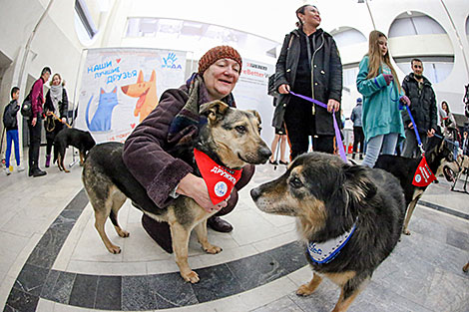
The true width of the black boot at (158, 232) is 11 centimetres.
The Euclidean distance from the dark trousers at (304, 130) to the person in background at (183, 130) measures 98 centimetres.
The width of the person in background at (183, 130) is 57 centimetres.
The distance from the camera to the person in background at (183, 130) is 114 centimetres.
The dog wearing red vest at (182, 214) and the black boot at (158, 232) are 19 centimetres apart.
